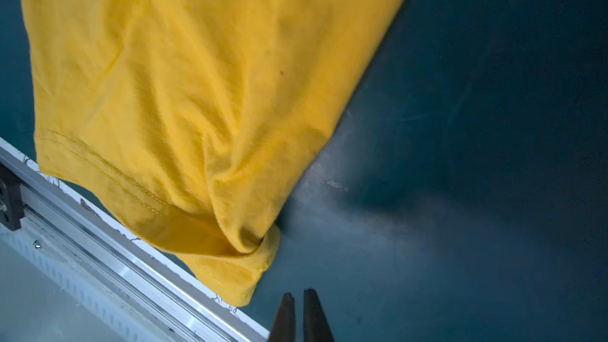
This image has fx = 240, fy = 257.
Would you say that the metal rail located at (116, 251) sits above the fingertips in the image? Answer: Yes.
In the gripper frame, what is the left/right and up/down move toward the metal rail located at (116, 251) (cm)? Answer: Left 15.8 cm and down 7.2 cm.
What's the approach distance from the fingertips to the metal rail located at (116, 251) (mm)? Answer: Approx. 105 mm.
